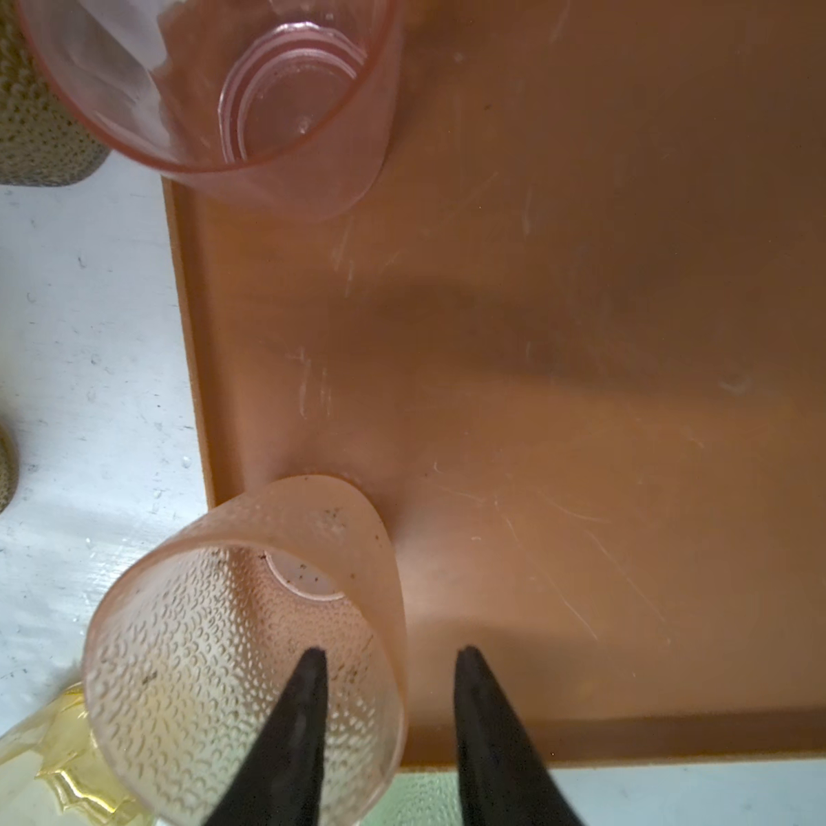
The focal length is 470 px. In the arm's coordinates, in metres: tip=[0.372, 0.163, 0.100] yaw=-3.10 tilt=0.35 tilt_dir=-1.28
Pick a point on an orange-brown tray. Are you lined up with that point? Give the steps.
Orange-brown tray: pixel (662, 342)
Spot straight below the gripper: (388, 658)
Error right in the image ≈ 0.089 m
Error up in the image ≈ 0.062 m
Image right, in the arm's axes = (cos(yaw), sin(yaw)) = (cos(-3.10), sin(-3.10)) = (-0.999, -0.042)
Image up, in the arm's axes = (-sin(yaw), cos(yaw)) = (0.042, -0.999)
Move = error right × image right + error up × image up = 0.089 × (-0.999, -0.042) + 0.062 × (0.042, -0.999) = (-0.086, -0.066) m
New position = tip + move = (0.372, 0.163) + (-0.086, -0.066) = (0.286, 0.097) m
Length of the move = √((-0.086)² + (-0.066)²) = 0.108 m
Lined up (within 0.02 m)? 0.108 ≥ 0.02, so no
